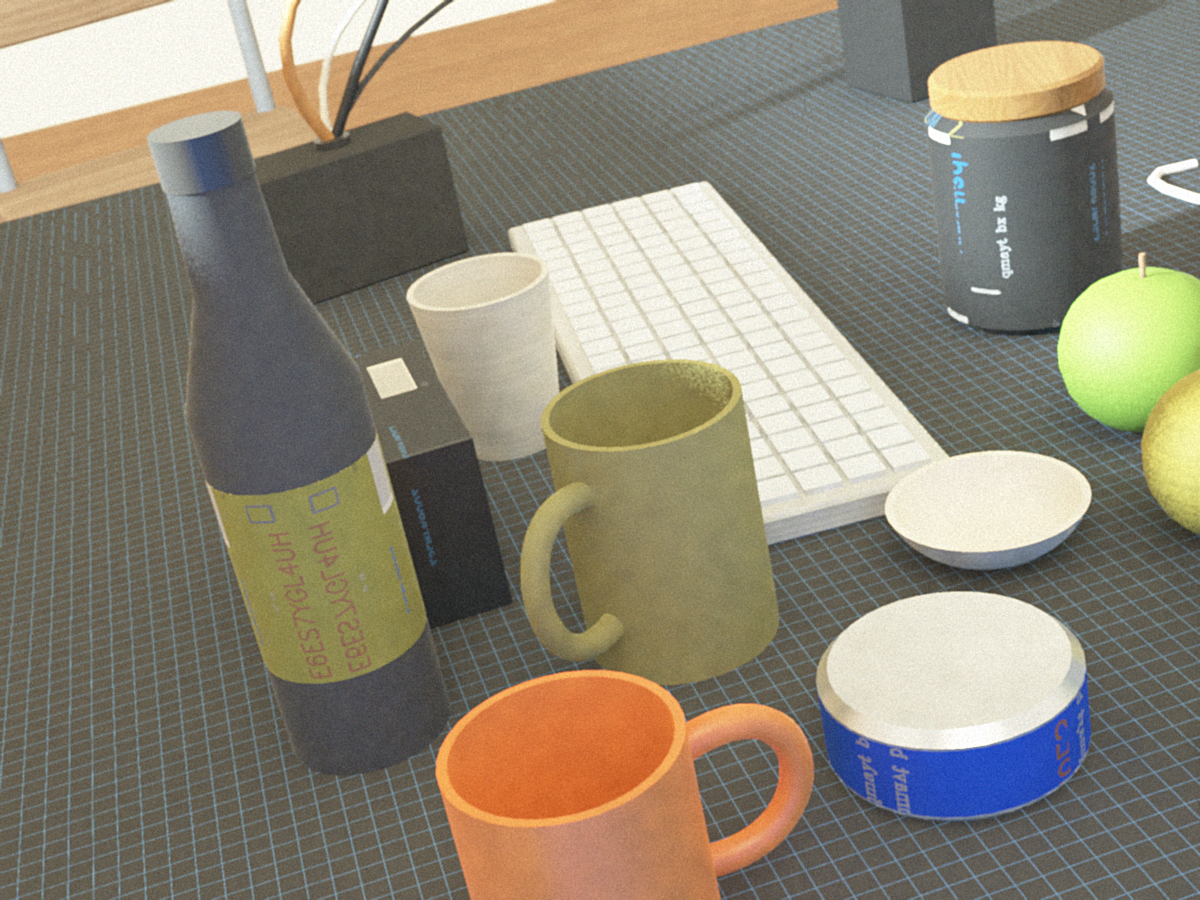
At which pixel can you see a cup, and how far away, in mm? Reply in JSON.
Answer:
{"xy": [492, 347], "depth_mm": 794}

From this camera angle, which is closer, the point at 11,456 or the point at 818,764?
the point at 818,764

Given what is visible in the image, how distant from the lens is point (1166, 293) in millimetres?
705

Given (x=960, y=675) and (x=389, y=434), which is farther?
(x=389, y=434)

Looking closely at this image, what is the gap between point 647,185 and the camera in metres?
1.157

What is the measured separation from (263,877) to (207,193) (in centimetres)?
22.5

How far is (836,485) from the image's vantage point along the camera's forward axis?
28.13 inches

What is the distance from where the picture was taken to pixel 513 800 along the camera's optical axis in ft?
1.717

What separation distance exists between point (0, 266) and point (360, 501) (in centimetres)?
78.3

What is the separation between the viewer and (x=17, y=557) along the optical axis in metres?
0.833

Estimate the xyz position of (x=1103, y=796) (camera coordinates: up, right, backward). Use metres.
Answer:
(-0.107, 0.155, -0.539)

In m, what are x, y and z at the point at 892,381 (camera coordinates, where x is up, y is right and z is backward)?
(0.032, 0.138, -0.826)

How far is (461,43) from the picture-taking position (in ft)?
15.673

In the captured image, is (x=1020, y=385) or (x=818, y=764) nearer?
(x=818, y=764)

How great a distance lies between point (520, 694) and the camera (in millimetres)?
513

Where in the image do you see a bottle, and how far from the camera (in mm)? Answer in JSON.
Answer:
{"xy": [296, 473], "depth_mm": 571}

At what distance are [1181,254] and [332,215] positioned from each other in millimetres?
487

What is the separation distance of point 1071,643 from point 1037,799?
5.1 centimetres

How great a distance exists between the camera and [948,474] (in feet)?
2.311
